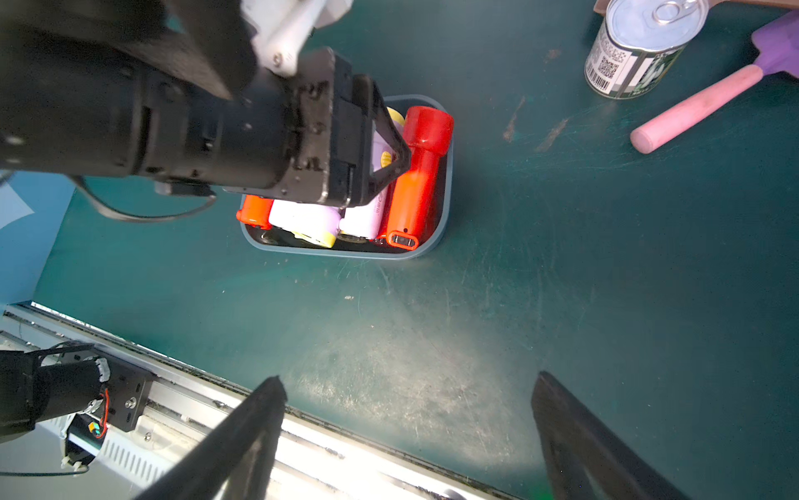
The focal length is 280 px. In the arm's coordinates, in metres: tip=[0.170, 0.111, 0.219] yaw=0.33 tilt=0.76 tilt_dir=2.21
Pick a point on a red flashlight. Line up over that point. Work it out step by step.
Red flashlight: at (417, 182)
Going straight down, the gripper lands at: (455, 344)
Offset right in the image ≈ -0.023 m
Offset up in the image ≈ 0.138 m
Image right, in the arm's axes = (cos(yaw), sin(yaw)) = (cos(0.33), sin(0.33)) = (0.946, 0.324)
Image up, in the arm's axes = (-sin(yaw), cos(yaw)) = (-0.324, 0.946)
Move = offset right · image right + offset up · image up = -0.023 · (0.946, 0.324) + 0.138 · (-0.324, 0.946) = (-0.066, 0.123) m
Target = tip + move = (0.170, 0.111) + (-0.066, 0.123) = (0.104, 0.234) m
Distance to move = √((-0.066)² + 0.123²) = 0.140 m
Already lined up (within 0.02 m)? 0.140 ≥ 0.02, so no
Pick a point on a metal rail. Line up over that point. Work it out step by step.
Metal rail: at (302, 437)
Going straight down, the gripper lands at: (455, 344)
Offset right in the image ≈ -0.173 m
Offset up in the image ≈ -0.098 m
Image right, in the arm's axes = (cos(yaw), sin(yaw)) = (cos(0.33), sin(0.33)) = (0.946, 0.324)
Image up, in the arm's axes = (-sin(yaw), cos(yaw)) = (-0.324, 0.946)
Move = offset right · image right + offset up · image up = -0.173 · (0.946, 0.324) + (-0.098) · (-0.324, 0.946) = (-0.132, -0.149) m
Target = tip + move = (0.170, 0.111) + (-0.132, -0.149) = (0.038, -0.038) m
Distance to move = √((-0.132)² + (-0.149)²) = 0.199 m
Already lined up (within 0.02 m)? 0.199 ≥ 0.02, so no
